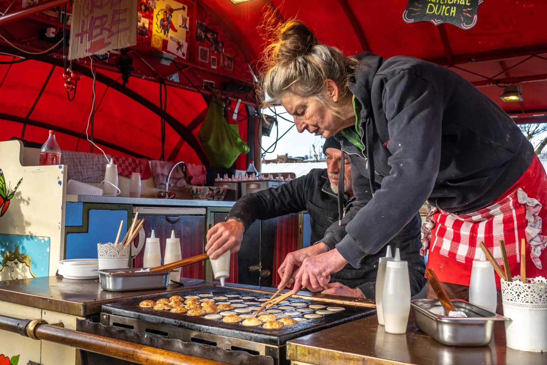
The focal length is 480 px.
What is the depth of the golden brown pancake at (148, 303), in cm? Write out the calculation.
Opposite edges: (139, 304), (155, 303)
Real size ≈ 5.0 cm
Size in the image = √((155 − 139)² + (304 − 303)²) = 16 px
Depth = focal length × real size / size in the image = 480 × 5.0 / 16 = 150.0 cm
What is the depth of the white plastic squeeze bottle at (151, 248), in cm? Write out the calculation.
Opposite edges: (152, 229), (152, 267)
Real size ≈ 16.1 cm
Size in the image = 267 − 229 = 38 px
Depth = focal length × real size / size in the image = 480 × 16.1 / 38 = 203.4 cm
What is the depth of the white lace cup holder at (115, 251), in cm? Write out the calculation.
Opposite edges: (97, 250), (130, 250)
Real size ≈ 13.0 cm
Size in the image = 130 − 97 = 33 px
Depth = focal length × real size / size in the image = 480 × 13.0 / 33 = 189.1 cm
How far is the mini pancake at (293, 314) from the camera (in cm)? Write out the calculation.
Opposite edges: (284, 313), (301, 313)
Real size ≈ 5.0 cm
Size in the image = 301 − 284 = 17 px
Depth = focal length × real size / size in the image = 480 × 5.0 / 17 = 141.2 cm
